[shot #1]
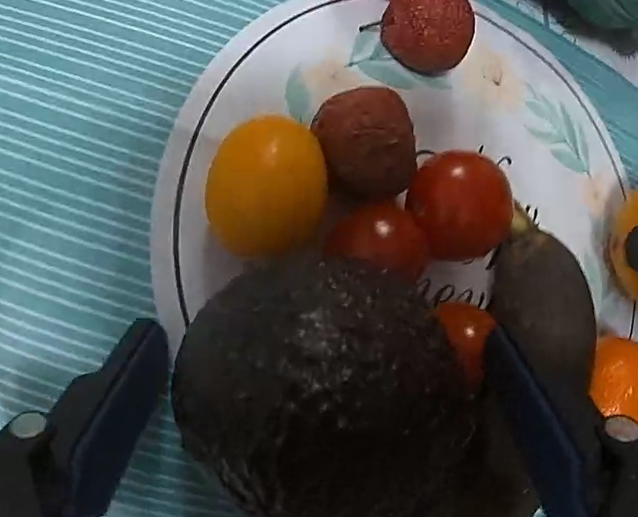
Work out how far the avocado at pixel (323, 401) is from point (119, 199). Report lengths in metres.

0.082 m

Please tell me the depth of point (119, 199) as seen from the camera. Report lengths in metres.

0.126 m

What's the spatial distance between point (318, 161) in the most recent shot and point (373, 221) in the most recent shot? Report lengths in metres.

0.021 m

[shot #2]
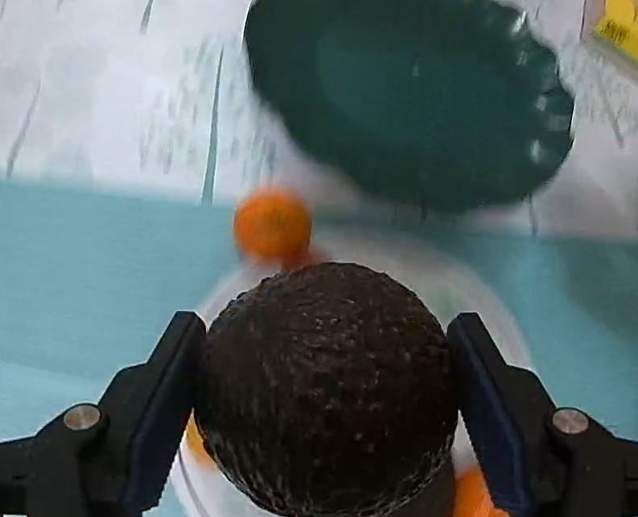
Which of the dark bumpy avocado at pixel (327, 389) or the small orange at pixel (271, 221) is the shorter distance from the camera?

the dark bumpy avocado

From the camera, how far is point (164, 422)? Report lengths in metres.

0.085 m

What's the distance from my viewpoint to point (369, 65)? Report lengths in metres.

0.321 m

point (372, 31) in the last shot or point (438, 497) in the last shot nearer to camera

point (438, 497) in the last shot

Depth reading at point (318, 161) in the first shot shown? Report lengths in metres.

0.119 m

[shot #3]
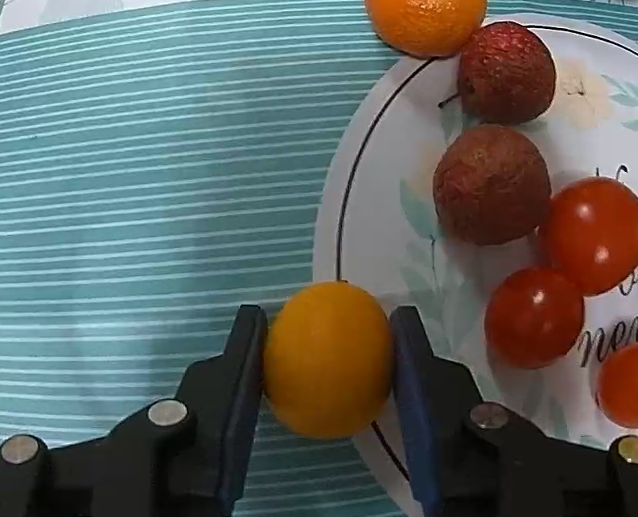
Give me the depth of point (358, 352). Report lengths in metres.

0.107 m

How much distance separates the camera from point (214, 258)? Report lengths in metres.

0.136 m

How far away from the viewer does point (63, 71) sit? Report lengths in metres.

0.147 m

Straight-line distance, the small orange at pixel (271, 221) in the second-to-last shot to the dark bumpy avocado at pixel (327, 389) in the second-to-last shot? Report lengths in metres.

0.162 m

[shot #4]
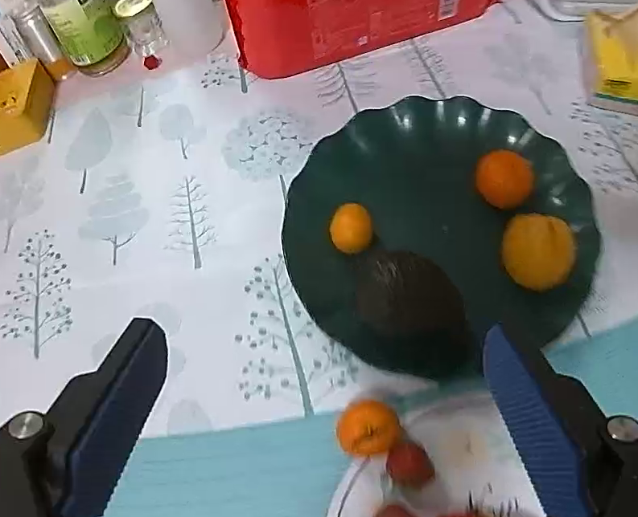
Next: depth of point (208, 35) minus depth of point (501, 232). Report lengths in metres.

0.135 m

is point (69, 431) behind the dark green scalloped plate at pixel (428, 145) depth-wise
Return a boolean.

false

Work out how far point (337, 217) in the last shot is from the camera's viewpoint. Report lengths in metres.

0.363 m

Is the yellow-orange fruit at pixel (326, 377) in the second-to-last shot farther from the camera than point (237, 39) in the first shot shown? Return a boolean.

false

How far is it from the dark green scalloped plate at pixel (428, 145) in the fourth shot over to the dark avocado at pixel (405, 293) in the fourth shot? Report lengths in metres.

0.162 m

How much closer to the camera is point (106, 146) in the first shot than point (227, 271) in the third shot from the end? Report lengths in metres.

0.133 m

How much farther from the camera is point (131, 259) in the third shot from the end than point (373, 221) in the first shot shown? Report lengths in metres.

0.126 m

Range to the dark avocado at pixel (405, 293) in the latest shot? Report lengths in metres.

0.301 m

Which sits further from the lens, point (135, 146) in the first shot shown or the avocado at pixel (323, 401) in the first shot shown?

point (135, 146) in the first shot shown

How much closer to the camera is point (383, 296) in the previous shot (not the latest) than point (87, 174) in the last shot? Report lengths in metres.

0.320 m

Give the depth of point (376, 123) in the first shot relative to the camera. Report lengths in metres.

0.125 m

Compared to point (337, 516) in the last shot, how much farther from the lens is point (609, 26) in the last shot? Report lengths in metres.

0.076 m

